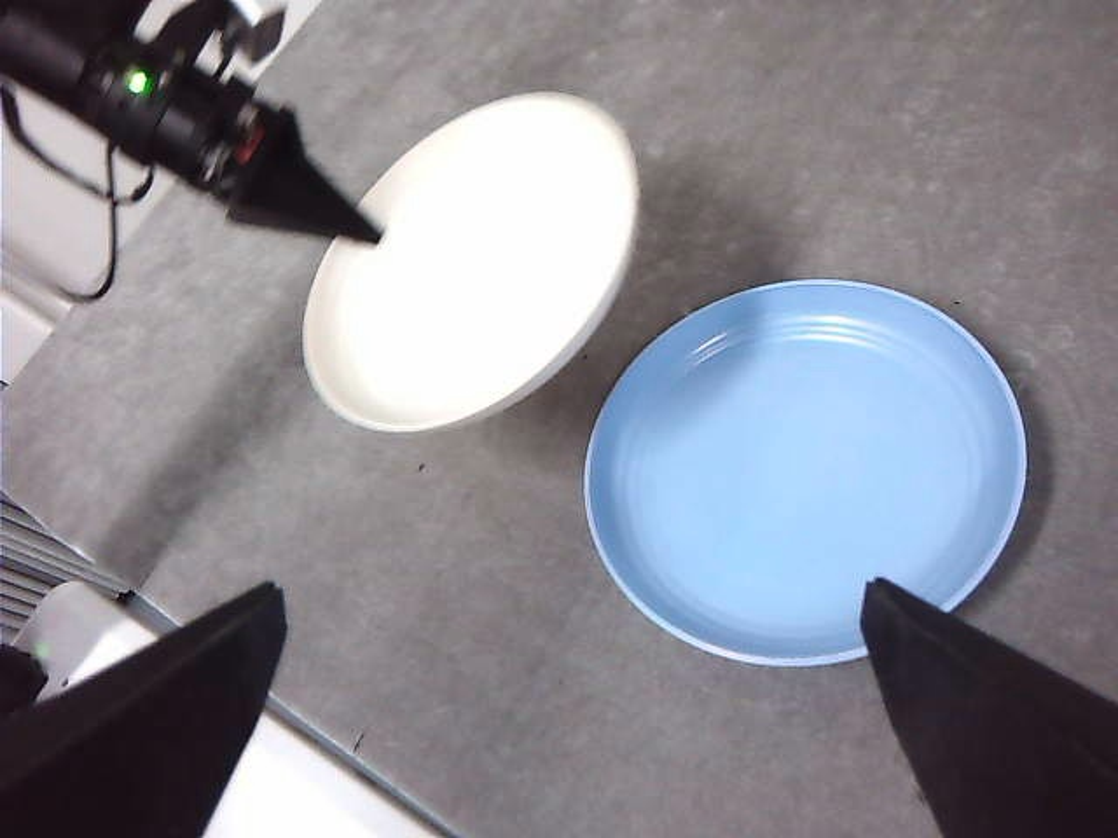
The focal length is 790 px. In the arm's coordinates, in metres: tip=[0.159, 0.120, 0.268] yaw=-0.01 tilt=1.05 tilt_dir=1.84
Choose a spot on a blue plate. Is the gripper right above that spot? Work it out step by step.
Blue plate: at (804, 465)
Going straight down, the gripper lands at: (843, 834)
Offset right in the picture ≈ 0.013 m, ignoring height (the point only appears left of the landing spot because of the viewpoint)
Offset up in the picture ≈ 0.157 m
Picture right, in the arm's axes = (cos(yaw), sin(yaw)) = (cos(-0.01), sin(-0.01)) = (1.000, -0.010)
Picture up, in the arm's axes = (-sin(yaw), cos(yaw)) = (0.010, 1.000)
Move = offset right * picture right + offset up * picture up = 0.013 * (1.000, -0.010) + 0.157 * (0.010, 1.000) = (0.015, 0.157) m
Target = tip + move = (0.159, 0.120) + (0.015, 0.157) = (0.174, 0.277) m
Length of the move = sqrt(0.015^2 + 0.157^2) = 0.158 m
Lined up (within 0.02 m)? 0.158 >= 0.02, so no
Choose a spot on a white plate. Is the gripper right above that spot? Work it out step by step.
White plate: at (472, 262)
Going straight down, the gripper lands at: (843, 834)
Offset right in the picture ≈ -0.120 m
Offset up in the picture ≈ 0.255 m
Picture right, in the arm's axes = (cos(yaw), sin(yaw)) = (cos(-0.01), sin(-0.01)) = (1.000, -0.010)
Picture up, in the arm's axes = (-sin(yaw), cos(yaw)) = (0.010, 1.000)
Move = offset right * picture right + offset up * picture up = -0.120 * (1.000, -0.010) + 0.255 * (0.010, 1.000) = (-0.117, 0.256) m
Target = tip + move = (0.159, 0.120) + (-0.117, 0.256) = (0.042, 0.376) m
Length of the move = sqrt((-0.117)^2 + 0.256^2) = 0.281 m
Lined up (within 0.02 m)? 0.281 >= 0.02, so no
